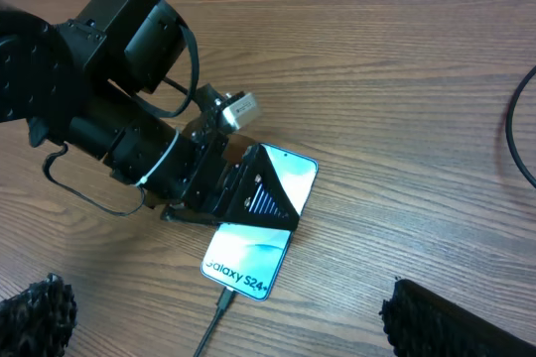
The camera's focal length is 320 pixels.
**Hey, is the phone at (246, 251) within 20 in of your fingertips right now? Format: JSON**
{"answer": true}

